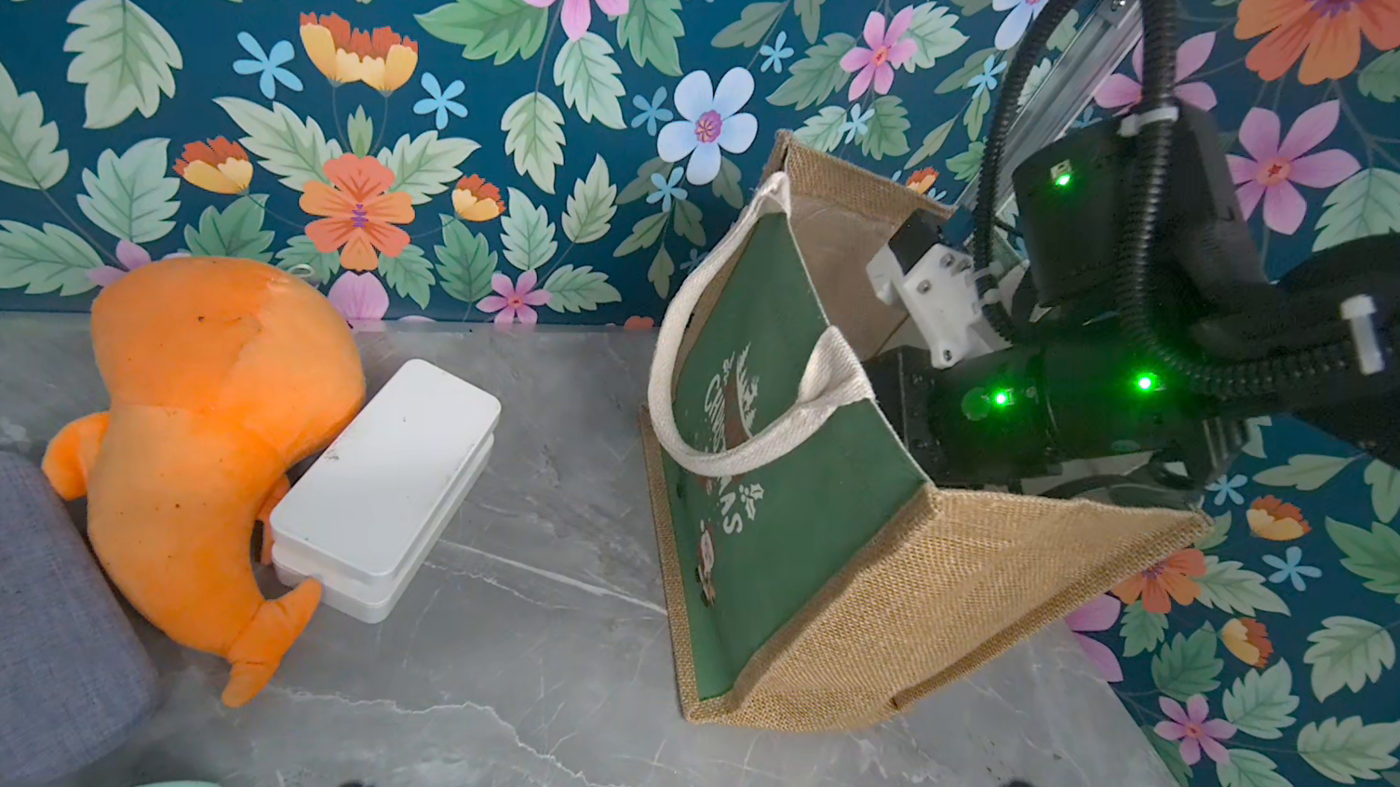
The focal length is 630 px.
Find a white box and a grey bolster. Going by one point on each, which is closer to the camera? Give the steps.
White box: at (388, 486), depth: about 34.5 cm
Grey bolster: at (6, 612), depth: about 26.0 cm
Compare the depths: 26.0 < 34.5
Answer: grey bolster
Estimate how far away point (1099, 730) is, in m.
0.54
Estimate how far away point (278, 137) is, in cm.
37.6
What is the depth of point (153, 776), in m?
0.28
